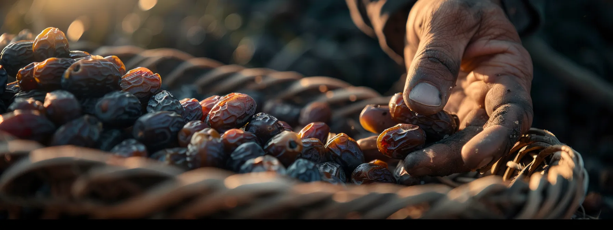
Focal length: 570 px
Which has the larger distance to the camera, pixel x=349, y=99 or the dark brown date near x=424, y=122?
a. pixel x=349, y=99 b. the dark brown date near x=424, y=122
a
Camera distance of the reddish date near x=401, y=140?
a. 1.24 meters b. 0.31 meters c. 0.62 meters d. 2.48 meters
b
distance from camera to pixel x=475, y=59?
a. 0.36 meters b. 0.20 meters
a
is pixel x=55, y=51 further away than 0.67 meters from cam
a. Yes b. No
b
How far away from the viewer does pixel x=64, y=159 sit?
a. 0.23 meters b. 0.16 meters c. 0.45 meters d. 0.32 meters
a
